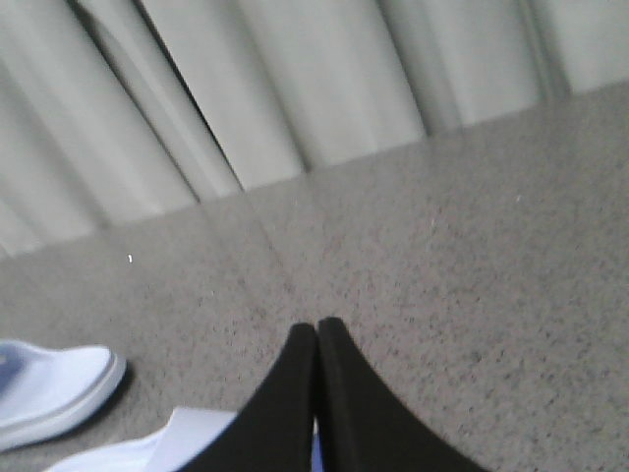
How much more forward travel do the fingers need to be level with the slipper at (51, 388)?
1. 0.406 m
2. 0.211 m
2

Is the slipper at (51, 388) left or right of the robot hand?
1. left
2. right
1

